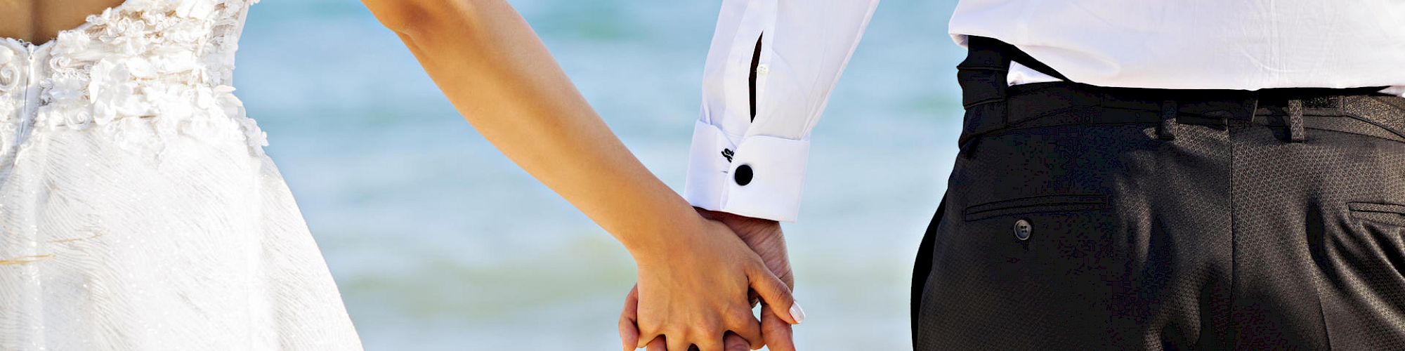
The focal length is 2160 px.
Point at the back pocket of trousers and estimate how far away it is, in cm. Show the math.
Location: (1035, 205)
Edge pixels: (962, 212), (1106, 198)
Span in pixels = √((1106 − 962)² + (212 − 198)²) = 145 px
Actual span ≈ 10.3 cm
Depth = focal length × actual span ÷ span in pixels = 2160 × 10.3 ÷ 145 = 153.4 cm
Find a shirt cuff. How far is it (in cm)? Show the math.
Location: (746, 174)
Edge pixels: (688, 164), (804, 182)
Span in pixels = √((804 − 688)² + (182 − 164)²) = 117 px
Actual span ≈ 10.2 cm
Depth = focal length × actual span ÷ span in pixels = 2160 × 10.2 ÷ 117 = 188.3 cm
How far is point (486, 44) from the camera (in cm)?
153.4
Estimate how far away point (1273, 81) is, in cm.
148.6
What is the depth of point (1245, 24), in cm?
150.1
